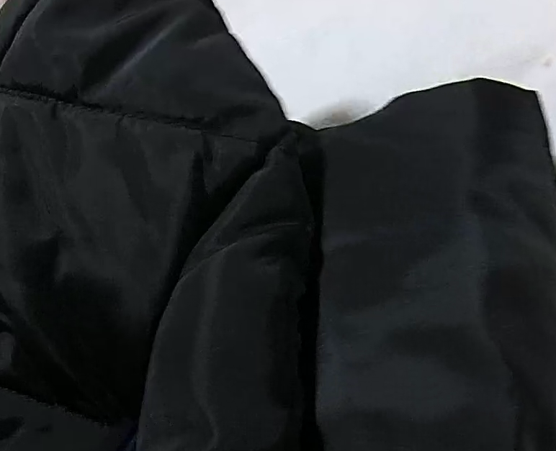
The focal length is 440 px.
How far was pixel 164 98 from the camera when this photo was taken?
0.092 m

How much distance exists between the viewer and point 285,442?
0.066 m

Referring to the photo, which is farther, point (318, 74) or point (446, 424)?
point (318, 74)

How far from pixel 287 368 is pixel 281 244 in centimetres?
2.3

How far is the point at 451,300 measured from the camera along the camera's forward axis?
0.217 ft

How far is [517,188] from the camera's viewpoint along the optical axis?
7.3cm

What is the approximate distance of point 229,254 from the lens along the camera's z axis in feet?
0.262

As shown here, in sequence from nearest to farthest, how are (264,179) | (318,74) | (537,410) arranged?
(537,410), (264,179), (318,74)

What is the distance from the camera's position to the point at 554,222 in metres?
0.071

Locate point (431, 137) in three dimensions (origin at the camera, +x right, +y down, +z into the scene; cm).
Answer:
(3.0, -1.8, 8.4)

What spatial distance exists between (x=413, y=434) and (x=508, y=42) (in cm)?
13.6

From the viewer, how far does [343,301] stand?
0.078 metres

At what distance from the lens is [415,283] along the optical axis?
2.81 inches

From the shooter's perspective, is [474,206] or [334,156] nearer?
[474,206]

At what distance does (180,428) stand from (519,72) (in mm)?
140

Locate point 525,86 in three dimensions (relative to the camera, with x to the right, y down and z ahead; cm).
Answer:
(7.6, -4.8, 12.1)

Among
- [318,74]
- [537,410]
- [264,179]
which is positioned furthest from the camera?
[318,74]

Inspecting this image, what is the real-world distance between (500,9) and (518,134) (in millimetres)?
97

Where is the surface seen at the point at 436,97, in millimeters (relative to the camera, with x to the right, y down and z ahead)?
(33, -29, 88)

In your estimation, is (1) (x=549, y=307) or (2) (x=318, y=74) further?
(2) (x=318, y=74)

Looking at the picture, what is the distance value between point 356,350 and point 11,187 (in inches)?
3.50

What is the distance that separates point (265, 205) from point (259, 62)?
6.63 inches

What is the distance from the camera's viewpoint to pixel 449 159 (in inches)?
3.11
